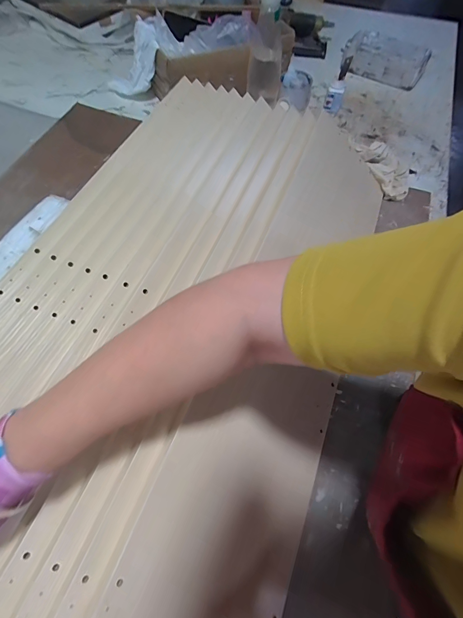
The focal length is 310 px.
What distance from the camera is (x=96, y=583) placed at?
24.4cm

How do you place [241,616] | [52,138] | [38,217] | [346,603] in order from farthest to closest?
[52,138] → [38,217] → [346,603] → [241,616]

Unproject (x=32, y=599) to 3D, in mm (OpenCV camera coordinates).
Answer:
(-152, 222, 239)

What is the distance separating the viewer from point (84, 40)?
91.0 centimetres

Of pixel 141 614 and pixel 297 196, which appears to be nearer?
pixel 141 614

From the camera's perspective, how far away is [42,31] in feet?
3.01

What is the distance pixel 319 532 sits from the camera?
0.36m

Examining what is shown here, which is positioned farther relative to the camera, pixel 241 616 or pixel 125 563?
pixel 241 616

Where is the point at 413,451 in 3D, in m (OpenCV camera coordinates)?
(0.143, 0.112, 0.245)

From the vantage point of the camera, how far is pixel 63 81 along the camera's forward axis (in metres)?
0.83

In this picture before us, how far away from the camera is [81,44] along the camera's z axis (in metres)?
0.91

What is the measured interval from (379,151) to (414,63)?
1.308 feet

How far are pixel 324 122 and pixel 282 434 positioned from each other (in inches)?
21.41

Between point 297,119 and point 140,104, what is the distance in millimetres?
459

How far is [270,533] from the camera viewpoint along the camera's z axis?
0.33 meters

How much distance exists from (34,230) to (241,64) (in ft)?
1.90

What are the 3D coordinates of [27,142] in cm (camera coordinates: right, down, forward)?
(-44.8, -36.4, 68.4)

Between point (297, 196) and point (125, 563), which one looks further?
point (297, 196)

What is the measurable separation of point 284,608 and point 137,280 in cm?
38.2

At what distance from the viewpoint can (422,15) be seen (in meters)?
0.93

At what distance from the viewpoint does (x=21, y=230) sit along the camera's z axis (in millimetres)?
431

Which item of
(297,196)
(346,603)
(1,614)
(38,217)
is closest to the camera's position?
(1,614)

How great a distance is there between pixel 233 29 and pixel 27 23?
69.7 centimetres
